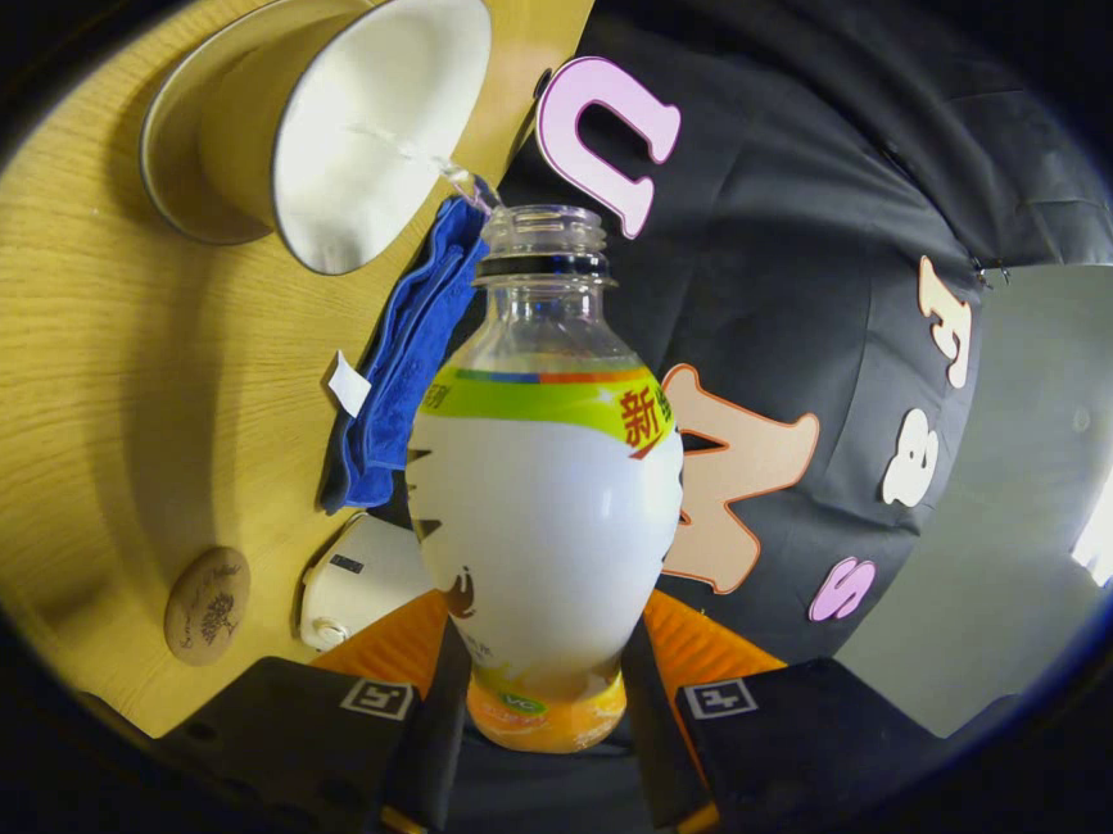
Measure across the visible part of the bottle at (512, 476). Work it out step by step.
True size ~ 5.5 cm
Edges: (406, 473), (680, 483)
Size in pixels = sqrt((680 - 406)**2 + (483 - 473)**2) = 274 px
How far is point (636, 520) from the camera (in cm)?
7.3
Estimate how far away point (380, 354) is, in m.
0.31
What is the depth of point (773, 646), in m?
0.67
